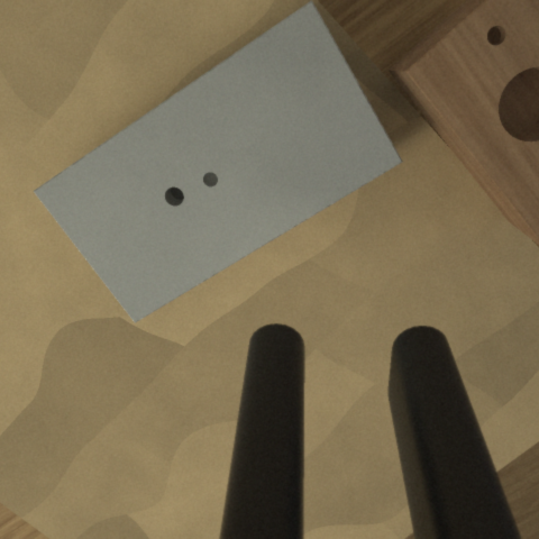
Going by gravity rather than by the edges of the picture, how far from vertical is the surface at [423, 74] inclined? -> 90°
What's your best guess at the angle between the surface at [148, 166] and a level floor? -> 0°
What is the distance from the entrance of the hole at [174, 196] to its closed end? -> 1.0 cm
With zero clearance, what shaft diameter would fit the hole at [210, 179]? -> 0.5 cm
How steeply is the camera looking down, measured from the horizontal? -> 71°
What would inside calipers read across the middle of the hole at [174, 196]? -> 0.7 cm
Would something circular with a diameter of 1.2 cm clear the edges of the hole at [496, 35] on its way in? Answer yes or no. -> no
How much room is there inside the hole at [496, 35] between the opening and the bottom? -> 0.5 cm
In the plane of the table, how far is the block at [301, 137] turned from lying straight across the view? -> 33°
